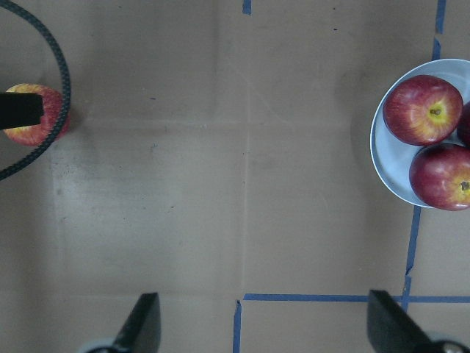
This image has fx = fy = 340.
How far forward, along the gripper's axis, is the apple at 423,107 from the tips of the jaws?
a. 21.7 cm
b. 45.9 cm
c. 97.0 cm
a. 21.7 cm
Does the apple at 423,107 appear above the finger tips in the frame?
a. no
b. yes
b. yes
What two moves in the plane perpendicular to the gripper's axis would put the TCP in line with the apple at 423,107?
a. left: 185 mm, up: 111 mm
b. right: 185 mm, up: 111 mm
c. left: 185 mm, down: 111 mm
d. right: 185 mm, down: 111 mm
b. right: 185 mm, up: 111 mm
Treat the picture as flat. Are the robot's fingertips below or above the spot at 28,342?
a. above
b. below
a. above
